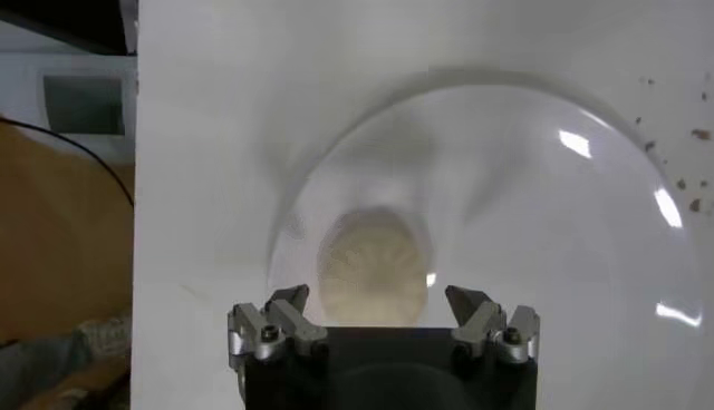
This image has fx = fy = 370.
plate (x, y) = (524, 201)
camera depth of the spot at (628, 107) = 28 centimetres
